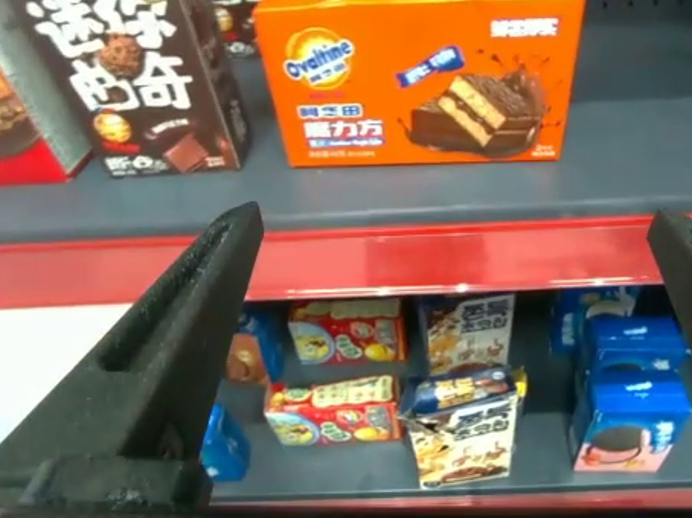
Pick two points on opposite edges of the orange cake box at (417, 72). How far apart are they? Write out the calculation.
Actual size ~ 16.9 cm
Opposite edges: (268, 79), (573, 66)
Apparent size = sqrt((573 - 268)**2 + (79 - 66)**2) = 305 px
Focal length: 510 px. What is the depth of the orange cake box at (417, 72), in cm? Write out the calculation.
Distance from the camera = focal length * actual size / apparent size = 510 * 16.9 / 305 = 28.3 cm
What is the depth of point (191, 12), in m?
0.27
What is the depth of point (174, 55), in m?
0.28
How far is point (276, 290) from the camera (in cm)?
29.7
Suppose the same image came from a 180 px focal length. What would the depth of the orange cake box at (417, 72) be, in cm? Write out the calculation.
Distance from the camera = focal length * actual size / apparent size = 180 * 16.9 / 305 = 10.0 cm
